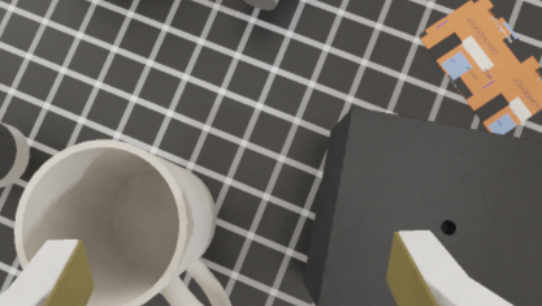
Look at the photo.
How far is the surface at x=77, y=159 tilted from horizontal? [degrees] 89
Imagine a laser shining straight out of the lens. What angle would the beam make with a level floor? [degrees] 83
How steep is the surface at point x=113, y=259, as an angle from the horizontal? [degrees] 90
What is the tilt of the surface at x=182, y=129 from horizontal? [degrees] 0
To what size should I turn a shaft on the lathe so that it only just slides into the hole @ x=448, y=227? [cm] 0.7
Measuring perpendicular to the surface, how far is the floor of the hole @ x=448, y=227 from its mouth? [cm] 0.9
